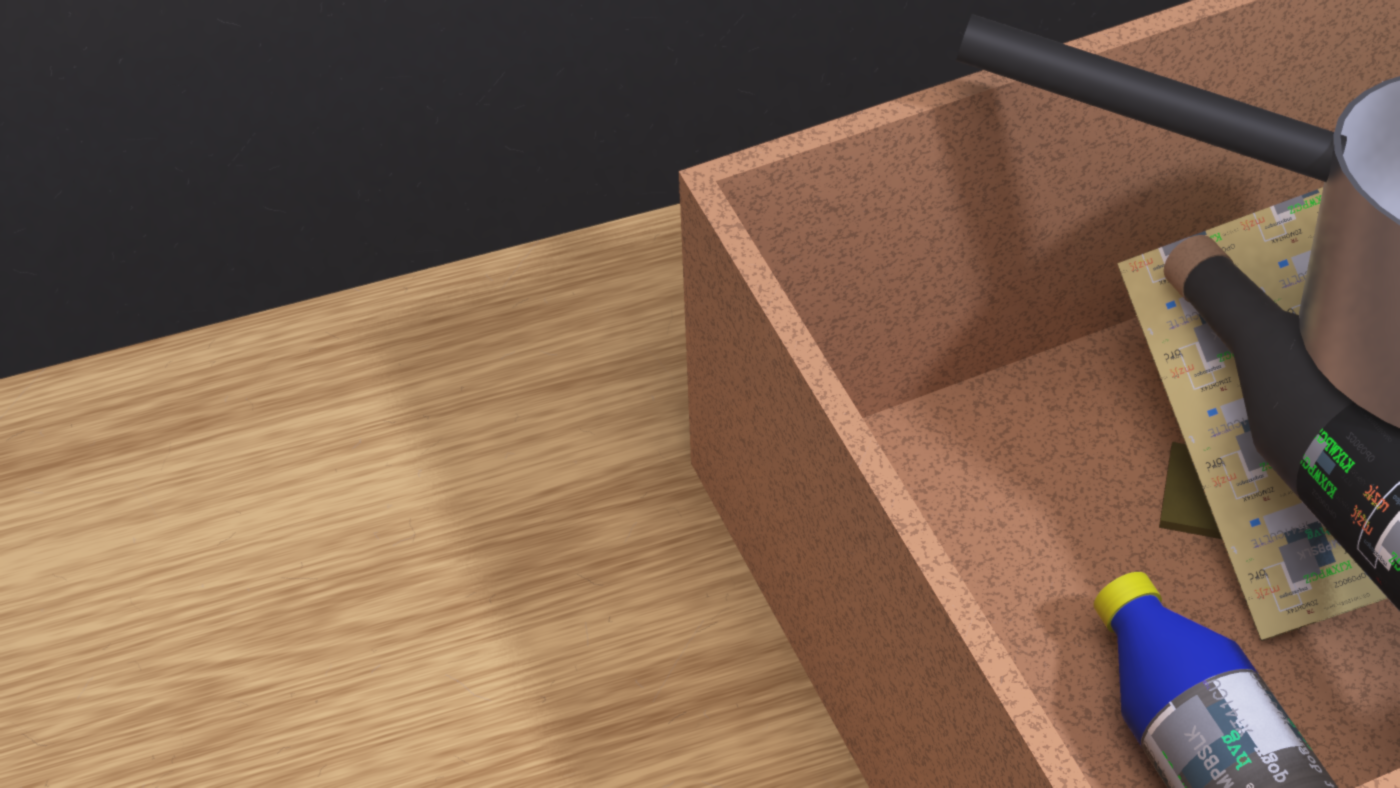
<question>Distance between the spot at (1185, 452) and the bottle at (1301, 413) please
Report lengths in cm. Just the number.</question>
<answer>16.5</answer>
<question>Tell me the distance between the spot at (129, 705) and the spot at (425, 61). Report lengths in cm. Just the number.</question>
<answer>48.7</answer>
<question>What is the true 3D distance from the spot at (329, 107) to the spot at (861, 379), in cm? Just the number.</question>
<answer>43.4</answer>
<question>So how far away from us is the spot at (1185, 452) in this picture, in cm? Just the number.</question>
<answer>117.8</answer>
